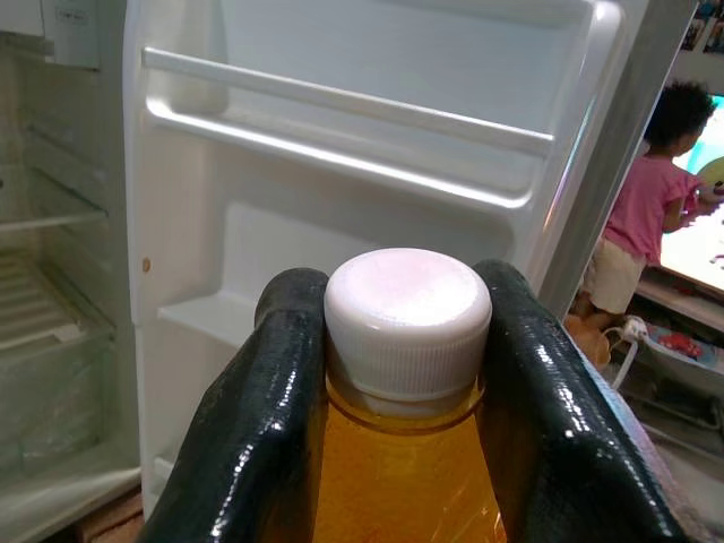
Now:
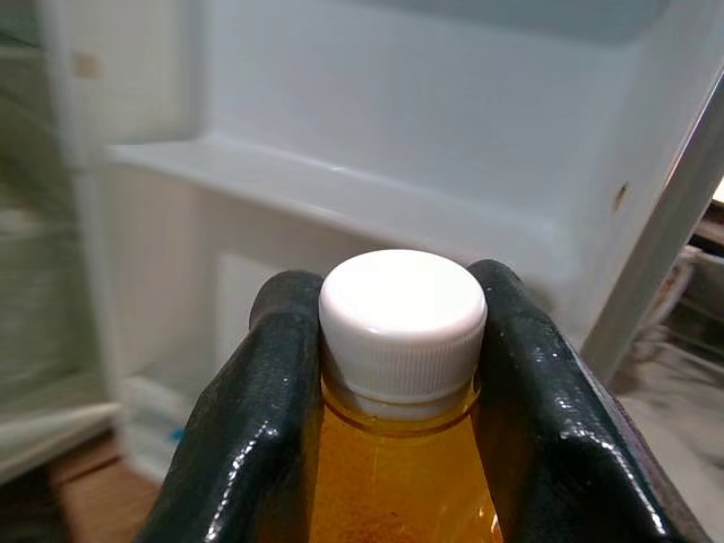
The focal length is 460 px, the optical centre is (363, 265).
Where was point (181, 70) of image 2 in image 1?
[202, 258]
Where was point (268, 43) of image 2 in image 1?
[262, 247]
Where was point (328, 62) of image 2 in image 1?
[300, 264]
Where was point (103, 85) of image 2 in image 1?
[152, 278]
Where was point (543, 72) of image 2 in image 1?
hidden
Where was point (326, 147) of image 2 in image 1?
hidden
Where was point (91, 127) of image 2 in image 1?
[143, 304]
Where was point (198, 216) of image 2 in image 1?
[209, 346]
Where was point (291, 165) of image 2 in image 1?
hidden
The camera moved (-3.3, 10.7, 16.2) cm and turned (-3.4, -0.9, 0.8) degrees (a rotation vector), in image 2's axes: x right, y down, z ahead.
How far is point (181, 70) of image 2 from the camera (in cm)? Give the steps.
Match in image 1: (202, 258)
Lens distortion: small
Corrected for the turn = (202, 258) rotated by (3.4, 0.9, -0.8) degrees = (209, 233)
Parallax in y = 233 - 70 = 163 px
Pixels from centre = 233 - 265 = -32 px
Depth = (focal length * move down - pixels from centre * move ahead) / parallax = (460 * 10.7 - (-32) * 16.2) / 163 = (4922 - (-518.4)) / 163 = 5440.4 / 163 = 33.4 cm
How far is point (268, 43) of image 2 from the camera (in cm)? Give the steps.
Match in image 1: (262, 247)
Lens distortion: small
Corrected for the turn = (262, 247) rotated by (3.4, 0.9, -0.8) degrees = (269, 221)
Parallax in y = 221 - 43 = 178 px
Pixels from centre = 221 - 265 = -44 px
Depth = (focal length * move down - pixels from centre * move ahead) / parallax = (460 * 10.7 - (-44) * 16.2) / 178 = (4922 - (-712.8)) / 178 = 5634.8 / 178 = 31.7 cm
